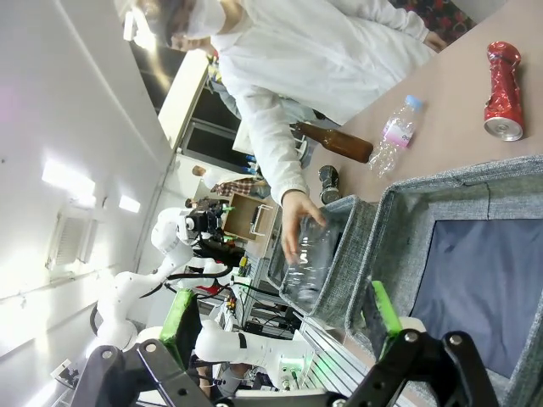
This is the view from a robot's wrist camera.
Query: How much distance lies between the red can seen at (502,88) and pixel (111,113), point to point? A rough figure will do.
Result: 330 centimeters
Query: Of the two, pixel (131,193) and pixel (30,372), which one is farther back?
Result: pixel (131,193)
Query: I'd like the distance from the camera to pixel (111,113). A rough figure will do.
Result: 280 centimeters
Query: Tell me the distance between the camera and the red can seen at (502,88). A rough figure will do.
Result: 27 centimeters
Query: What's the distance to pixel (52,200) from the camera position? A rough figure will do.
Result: 214 centimeters
